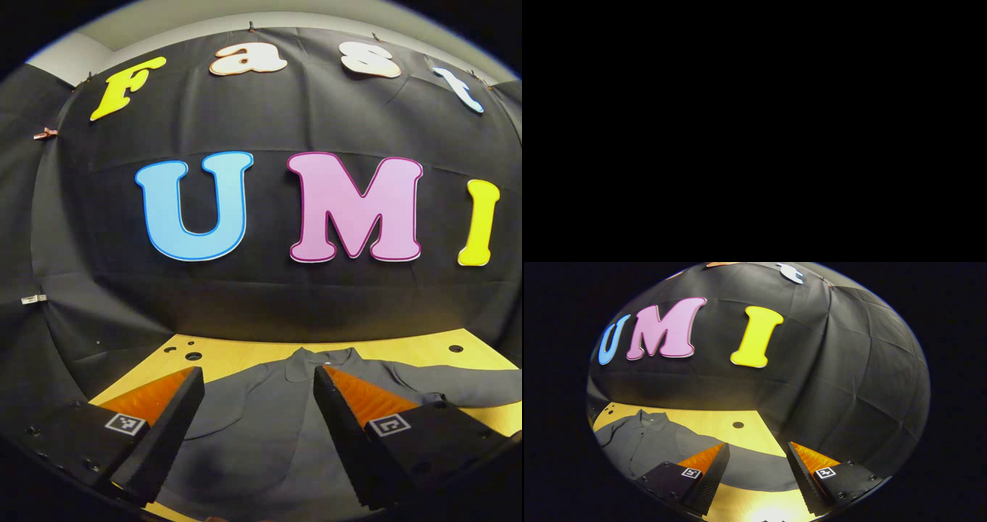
The yellow table at pixel (x=712, y=424) lies at a distance from the spot at pixel (x=824, y=385) of about 59.4 centimeters.
Measured from the camera, the yellow table at pixel (x=712, y=424) is 48.0 centimeters away.
From the lens, the spot at pixel (x=771, y=392) is about 61.3 centimeters away.
Comparing the spot at pixel (x=824, y=385) and the spot at pixel (x=670, y=438), the more distant object is the spot at pixel (x=824, y=385).
